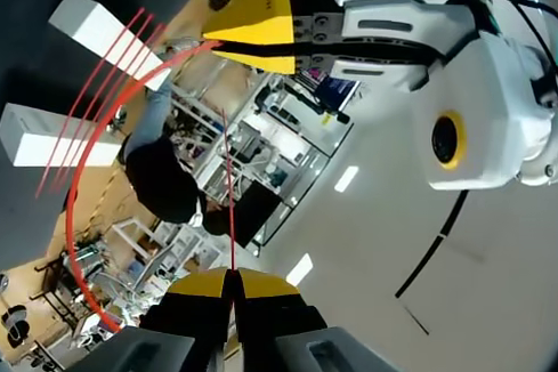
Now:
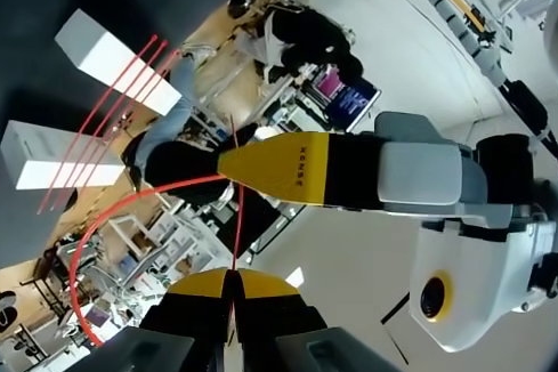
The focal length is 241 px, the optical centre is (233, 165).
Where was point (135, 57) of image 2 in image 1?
[124, 29]
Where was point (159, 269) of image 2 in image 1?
[167, 271]
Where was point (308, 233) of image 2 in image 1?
[312, 220]
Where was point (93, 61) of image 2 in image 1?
[86, 32]
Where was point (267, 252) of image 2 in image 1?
[273, 244]
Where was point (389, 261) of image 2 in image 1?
[396, 236]
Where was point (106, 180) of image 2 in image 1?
[103, 161]
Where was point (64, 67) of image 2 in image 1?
[58, 47]
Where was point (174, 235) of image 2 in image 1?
[178, 235]
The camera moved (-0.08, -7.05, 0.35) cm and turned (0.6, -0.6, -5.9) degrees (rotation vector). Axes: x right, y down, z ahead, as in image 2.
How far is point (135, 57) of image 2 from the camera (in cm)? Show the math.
In image 1: (124, 29)
Lens distortion: too large to triangulate
Depth by eye ≈ 31.3 cm
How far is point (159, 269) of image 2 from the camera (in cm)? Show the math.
In image 1: (167, 271)
Lens distortion: too large to triangulate
Depth by eye ≈ 459.5 cm
